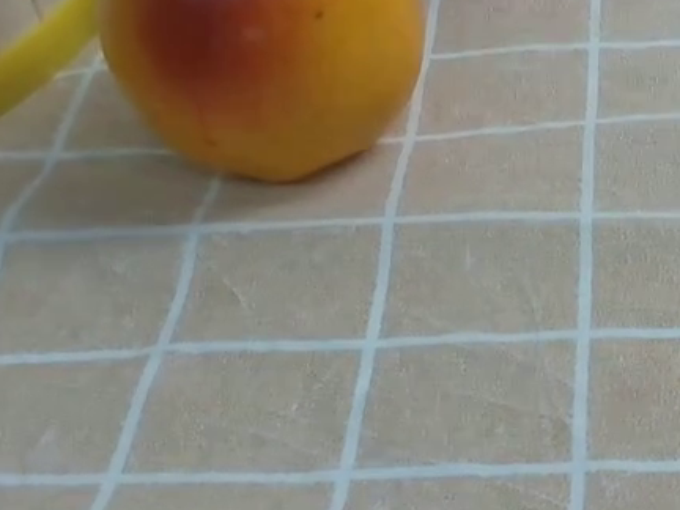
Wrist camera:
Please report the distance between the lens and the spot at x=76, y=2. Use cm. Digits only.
44.3
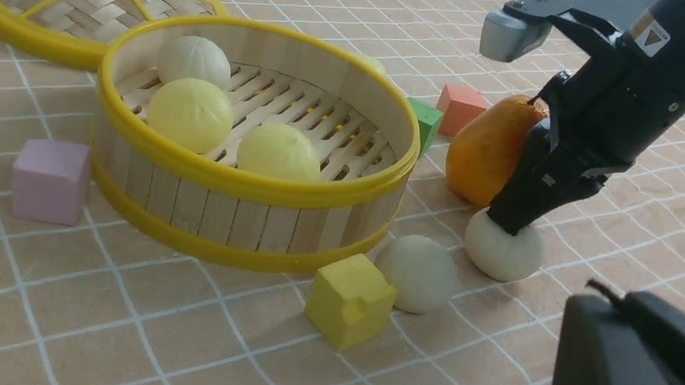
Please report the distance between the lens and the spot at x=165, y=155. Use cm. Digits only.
40.5
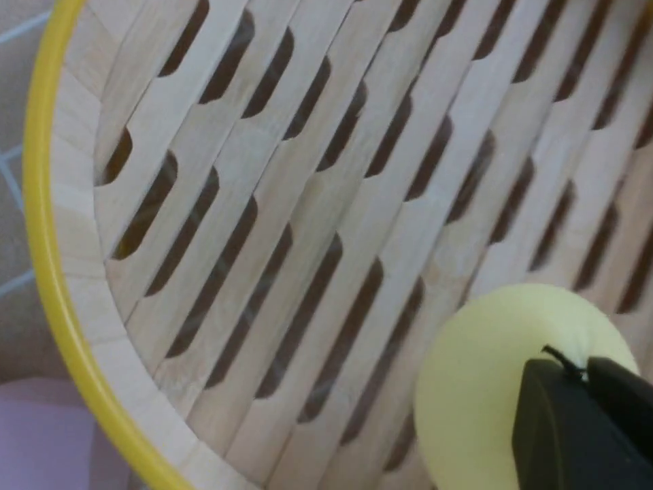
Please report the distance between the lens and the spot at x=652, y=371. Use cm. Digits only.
18.2
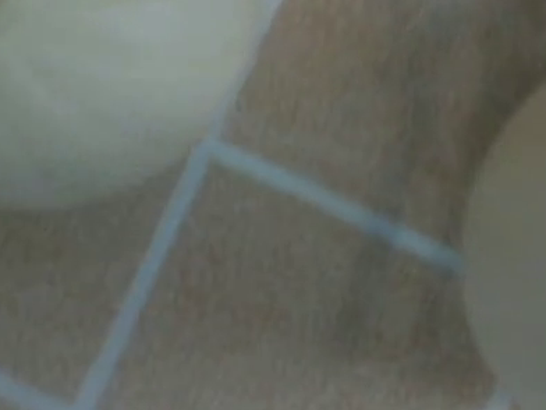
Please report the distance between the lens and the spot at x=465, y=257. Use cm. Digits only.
15.7
